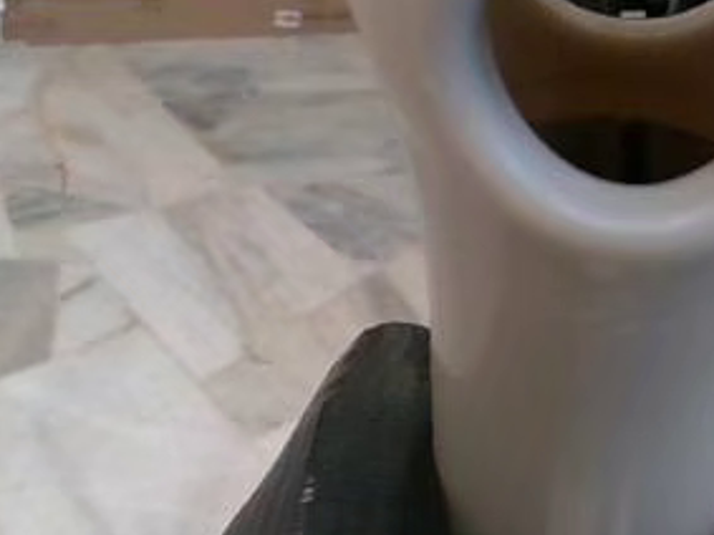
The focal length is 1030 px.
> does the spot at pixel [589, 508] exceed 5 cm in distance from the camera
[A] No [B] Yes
B
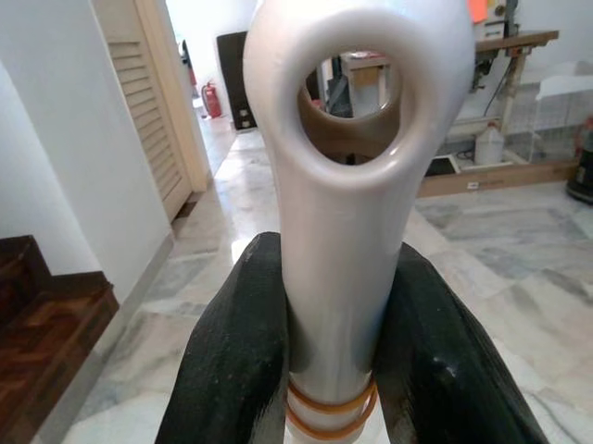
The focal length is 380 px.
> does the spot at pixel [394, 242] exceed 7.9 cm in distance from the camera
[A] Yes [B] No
B
